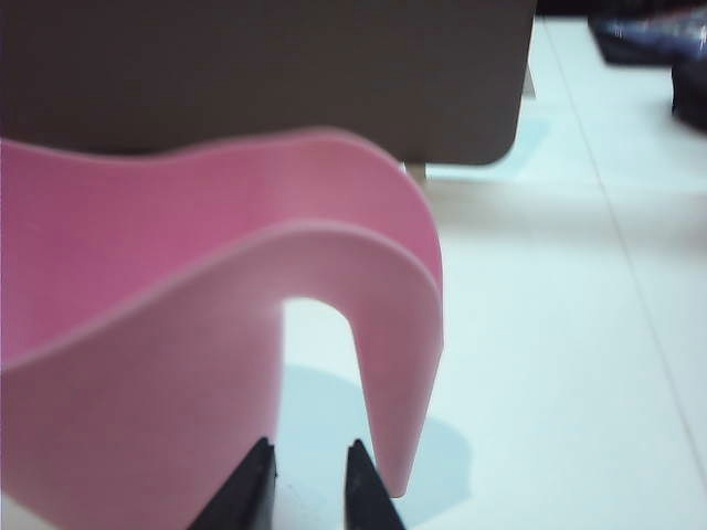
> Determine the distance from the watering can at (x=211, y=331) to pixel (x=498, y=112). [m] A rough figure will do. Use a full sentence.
The watering can at (x=211, y=331) and pixel (x=498, y=112) sit about 0.44m from each other.
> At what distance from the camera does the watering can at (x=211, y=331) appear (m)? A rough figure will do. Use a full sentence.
From where the picture was taken, the watering can at (x=211, y=331) is about 0.13m away.
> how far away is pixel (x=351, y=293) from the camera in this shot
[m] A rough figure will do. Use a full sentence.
The camera is separated from pixel (x=351, y=293) by 0.15m.
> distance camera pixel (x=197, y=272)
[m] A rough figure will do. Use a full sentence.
The distance from the camera to pixel (x=197, y=272) comes out to 0.12m.
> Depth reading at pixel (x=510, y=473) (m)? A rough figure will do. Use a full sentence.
From the viewpoint of this photo, pixel (x=510, y=473) is 0.30m away.
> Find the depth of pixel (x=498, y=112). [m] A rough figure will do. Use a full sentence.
The estimated depth of pixel (x=498, y=112) from the camera is 0.50m.
